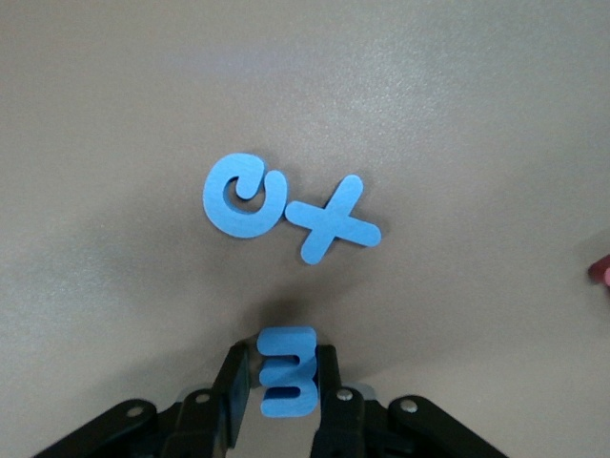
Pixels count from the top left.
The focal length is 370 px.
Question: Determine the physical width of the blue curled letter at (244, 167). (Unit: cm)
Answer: 3.1

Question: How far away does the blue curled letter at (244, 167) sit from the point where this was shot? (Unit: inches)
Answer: 5.4

